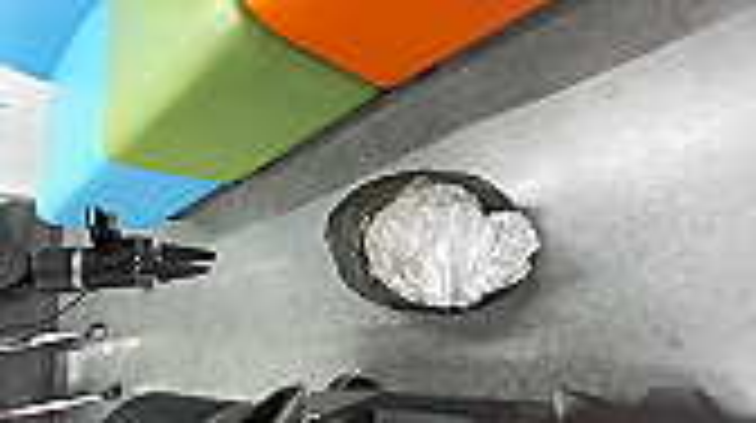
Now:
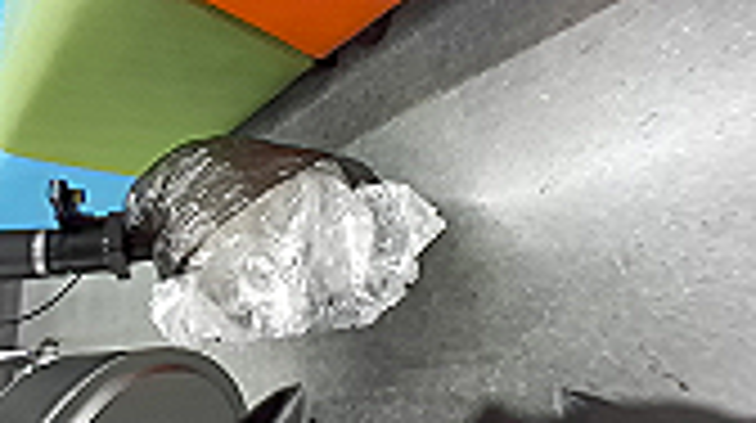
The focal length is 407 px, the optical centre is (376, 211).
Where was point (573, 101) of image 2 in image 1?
[596, 134]
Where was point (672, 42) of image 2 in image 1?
[673, 95]
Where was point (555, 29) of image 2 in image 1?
[582, 77]
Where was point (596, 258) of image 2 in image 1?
[612, 253]
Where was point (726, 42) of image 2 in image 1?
[712, 98]
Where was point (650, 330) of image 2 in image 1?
[652, 305]
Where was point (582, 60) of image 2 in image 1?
[604, 104]
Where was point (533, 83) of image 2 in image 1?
[564, 118]
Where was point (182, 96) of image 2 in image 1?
[270, 118]
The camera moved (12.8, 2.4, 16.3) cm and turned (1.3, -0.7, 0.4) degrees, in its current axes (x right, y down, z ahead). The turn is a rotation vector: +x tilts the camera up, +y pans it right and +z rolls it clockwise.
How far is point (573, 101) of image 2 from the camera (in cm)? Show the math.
Same point in image 1: (596, 134)
Lens distortion: small
Without the rotation = (596, 134) rotated by (-1.3, 0.7, -0.4) degrees = (601, 141)
Shift in y = 141 - 101 = 40 px
Pixels from centre = 141 - 211 = -70 px
Depth = (focal length × move down - pixels from centre × move ahead) / shift = (407 × 2.4 - (-70) × 16.3) / 40 = (976.8 - (-1141)) / 40 = 2117.8 / 40 = 52.9 cm
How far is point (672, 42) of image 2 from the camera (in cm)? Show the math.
Same point in image 1: (673, 95)
Lens distortion: small
Without the rotation = (673, 95) rotated by (-1.3, 0.7, -0.4) degrees = (678, 102)
Shift in y = 102 - 42 = 60 px
Pixels from centre = 102 - 211 = -109 px
Depth = (focal length × move down - pixels from centre × move ahead) / shift = (407 × 2.4 - (-109) × 16.3) / 60 = (976.8 - (-1776.7)) / 60 = 2753.5 / 60 = 45.9 cm
